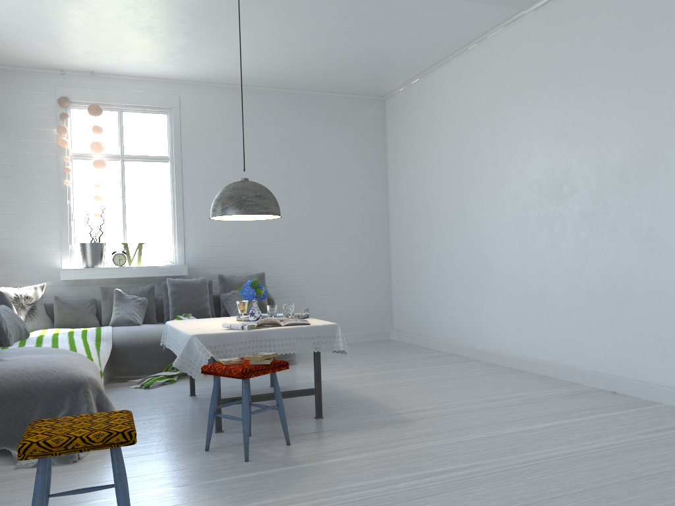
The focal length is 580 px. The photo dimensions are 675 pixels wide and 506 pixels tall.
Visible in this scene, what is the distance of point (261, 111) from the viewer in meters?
8.19

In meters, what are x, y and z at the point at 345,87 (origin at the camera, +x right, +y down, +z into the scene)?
(0.12, -2.51, 8.34)

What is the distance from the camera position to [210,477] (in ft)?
10.8

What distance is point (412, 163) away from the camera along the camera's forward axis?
8159 millimetres

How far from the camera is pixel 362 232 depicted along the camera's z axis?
8.75 meters

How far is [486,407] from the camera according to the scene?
183 inches

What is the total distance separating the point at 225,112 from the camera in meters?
8.00

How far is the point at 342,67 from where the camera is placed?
7462mm

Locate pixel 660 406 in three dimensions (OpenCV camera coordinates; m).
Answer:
(2.48, 1.10, 4.48)

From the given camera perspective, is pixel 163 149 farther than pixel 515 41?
Yes

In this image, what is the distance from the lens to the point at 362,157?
877 cm

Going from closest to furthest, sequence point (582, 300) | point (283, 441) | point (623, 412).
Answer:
point (283, 441) → point (623, 412) → point (582, 300)

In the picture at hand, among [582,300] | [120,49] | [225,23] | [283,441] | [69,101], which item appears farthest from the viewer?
[69,101]

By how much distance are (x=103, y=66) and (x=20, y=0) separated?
179cm

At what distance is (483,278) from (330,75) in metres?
3.37

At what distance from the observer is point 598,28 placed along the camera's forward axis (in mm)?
5077

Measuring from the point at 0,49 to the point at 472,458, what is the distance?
6.49 metres

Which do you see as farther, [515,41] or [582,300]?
[515,41]

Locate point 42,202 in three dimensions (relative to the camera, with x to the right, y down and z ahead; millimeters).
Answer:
(-3610, -747, 7153)

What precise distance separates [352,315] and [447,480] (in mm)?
5570

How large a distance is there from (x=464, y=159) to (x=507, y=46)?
53.4 inches

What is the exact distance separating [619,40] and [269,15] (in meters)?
3.24

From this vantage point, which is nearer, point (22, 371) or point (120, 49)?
point (22, 371)
